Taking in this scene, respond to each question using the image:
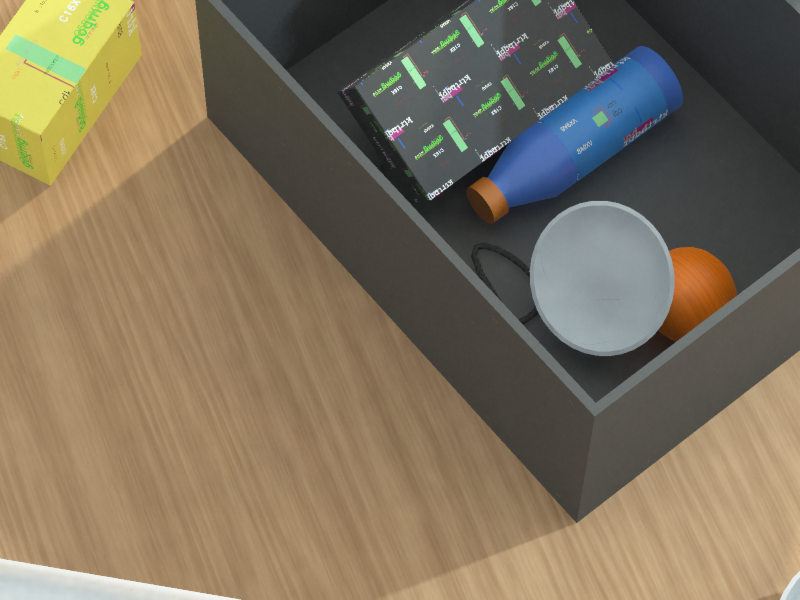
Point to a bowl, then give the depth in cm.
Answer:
[602,278], 188.4 cm

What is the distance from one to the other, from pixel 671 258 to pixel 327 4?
310 millimetres

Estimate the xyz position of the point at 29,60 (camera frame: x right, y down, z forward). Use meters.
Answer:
(-0.254, -0.164, 1.926)

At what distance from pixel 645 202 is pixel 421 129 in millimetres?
173

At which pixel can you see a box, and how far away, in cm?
[472, 87], 191.6 cm

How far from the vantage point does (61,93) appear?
1915mm

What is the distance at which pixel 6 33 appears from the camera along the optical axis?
193.6 cm

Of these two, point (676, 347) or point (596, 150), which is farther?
point (596, 150)

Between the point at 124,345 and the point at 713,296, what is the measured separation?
1.310 ft

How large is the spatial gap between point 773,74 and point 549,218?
0.183 metres

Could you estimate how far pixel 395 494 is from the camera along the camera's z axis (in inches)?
73.23

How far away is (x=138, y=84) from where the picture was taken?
200.1cm

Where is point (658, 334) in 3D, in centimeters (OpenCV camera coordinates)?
(17.6, 2.3, 191.2)

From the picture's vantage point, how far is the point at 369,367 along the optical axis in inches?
74.88

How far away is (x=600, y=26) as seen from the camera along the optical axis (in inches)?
79.64

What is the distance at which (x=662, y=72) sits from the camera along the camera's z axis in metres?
1.947

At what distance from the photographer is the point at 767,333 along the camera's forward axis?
1824 millimetres

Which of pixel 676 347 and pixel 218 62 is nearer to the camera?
pixel 676 347
